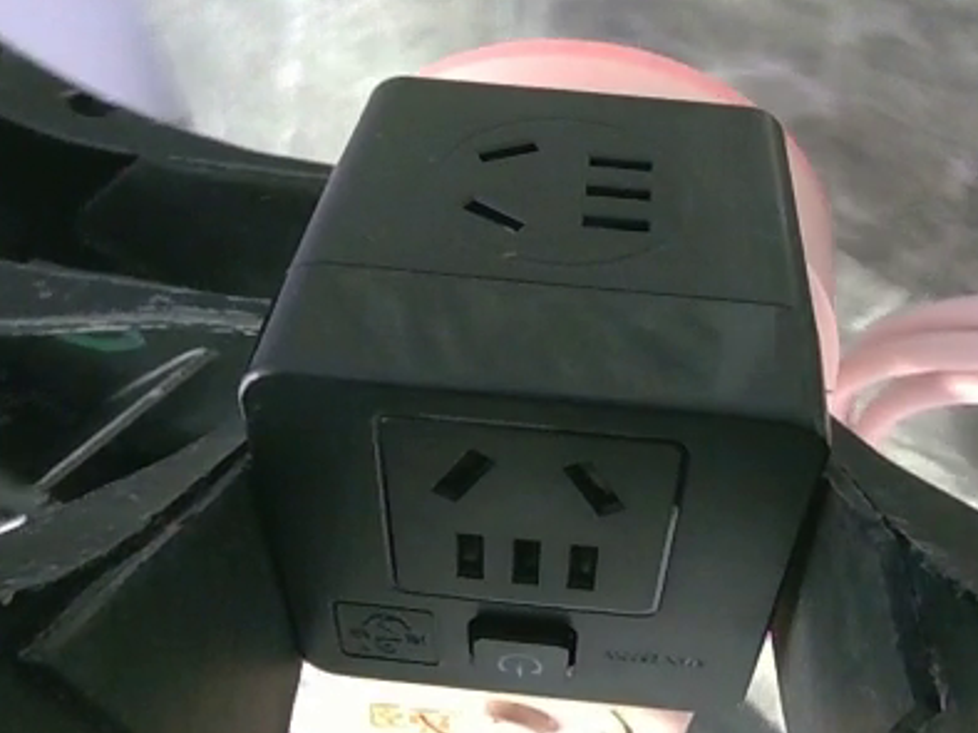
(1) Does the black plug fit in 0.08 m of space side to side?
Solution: yep
